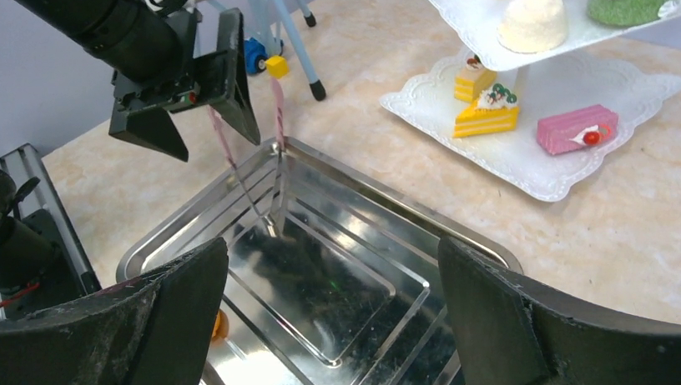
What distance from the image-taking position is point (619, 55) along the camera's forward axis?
474mm

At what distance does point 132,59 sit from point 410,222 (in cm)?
28.1

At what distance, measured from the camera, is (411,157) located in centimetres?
42.5

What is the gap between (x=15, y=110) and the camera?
0.58 metres

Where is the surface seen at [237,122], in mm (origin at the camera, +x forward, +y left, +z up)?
(322, 92, 62)

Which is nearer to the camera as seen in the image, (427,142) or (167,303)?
(167,303)

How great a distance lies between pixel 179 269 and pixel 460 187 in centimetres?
33.1

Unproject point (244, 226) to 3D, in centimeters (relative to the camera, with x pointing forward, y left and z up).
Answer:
(40.4, 10.8, -3.8)

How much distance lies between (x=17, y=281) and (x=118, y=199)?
0.14 meters

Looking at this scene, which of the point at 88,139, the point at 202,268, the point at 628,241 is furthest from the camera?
the point at 88,139

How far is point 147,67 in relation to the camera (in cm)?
28.8

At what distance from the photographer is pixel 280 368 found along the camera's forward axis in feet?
0.98

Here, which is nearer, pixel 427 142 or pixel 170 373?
pixel 170 373

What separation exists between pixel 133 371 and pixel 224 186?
1.262ft

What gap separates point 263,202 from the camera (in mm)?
422

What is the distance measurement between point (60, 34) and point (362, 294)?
627mm

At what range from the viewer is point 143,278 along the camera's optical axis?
97 mm

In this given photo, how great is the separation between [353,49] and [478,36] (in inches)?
12.73

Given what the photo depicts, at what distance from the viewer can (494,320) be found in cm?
9.6

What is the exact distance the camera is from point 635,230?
0.32 metres

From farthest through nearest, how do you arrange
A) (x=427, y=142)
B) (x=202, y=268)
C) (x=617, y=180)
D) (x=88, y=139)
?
1. (x=88, y=139)
2. (x=427, y=142)
3. (x=617, y=180)
4. (x=202, y=268)

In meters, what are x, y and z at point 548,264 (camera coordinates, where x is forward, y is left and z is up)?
(0.312, -0.183, -0.063)

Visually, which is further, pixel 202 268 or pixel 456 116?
pixel 456 116
